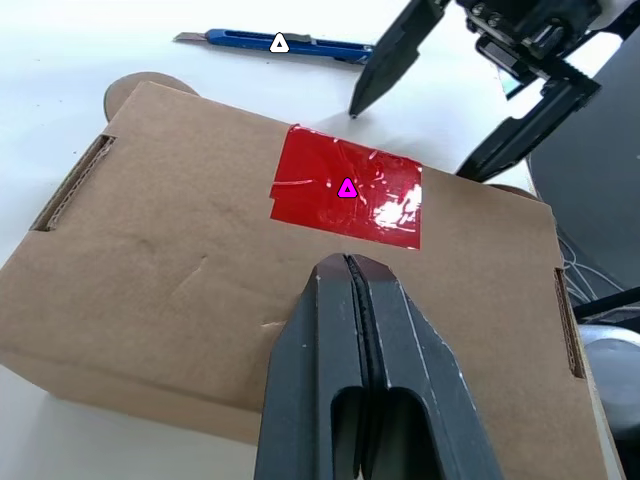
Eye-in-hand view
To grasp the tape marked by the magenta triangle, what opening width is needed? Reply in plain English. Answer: About 50mm.
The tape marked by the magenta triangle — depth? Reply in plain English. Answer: Somewhere near 130mm.
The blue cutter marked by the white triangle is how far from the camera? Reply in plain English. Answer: The camera is 254mm from the blue cutter marked by the white triangle.
